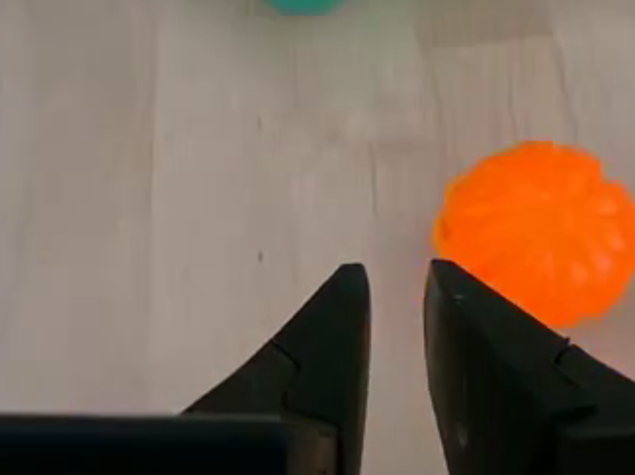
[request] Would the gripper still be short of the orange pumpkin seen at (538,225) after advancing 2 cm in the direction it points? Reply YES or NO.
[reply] YES
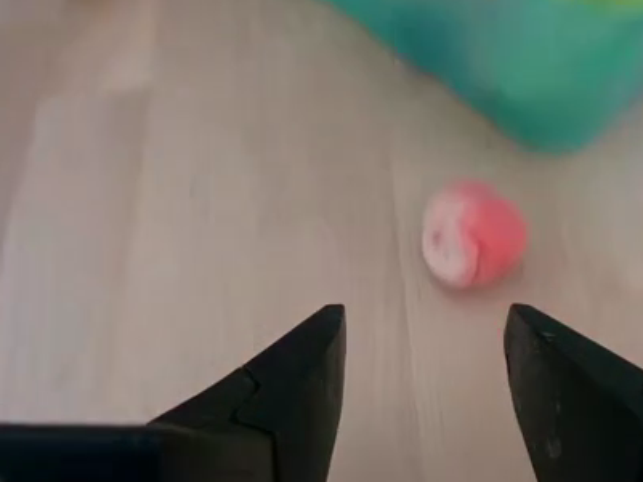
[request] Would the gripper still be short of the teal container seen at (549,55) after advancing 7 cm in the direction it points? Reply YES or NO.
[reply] NO
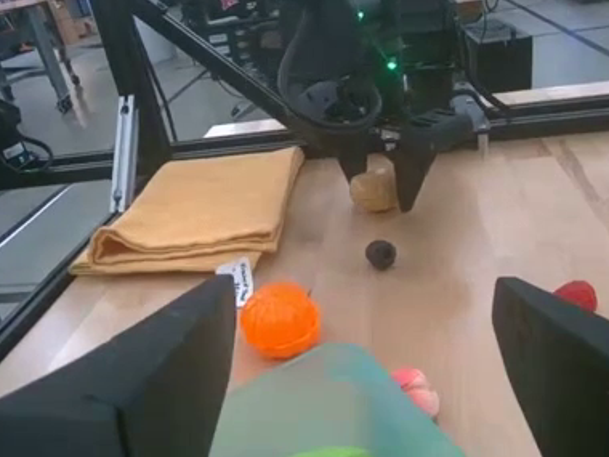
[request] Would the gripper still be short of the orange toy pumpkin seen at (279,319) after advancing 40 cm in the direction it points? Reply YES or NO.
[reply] NO
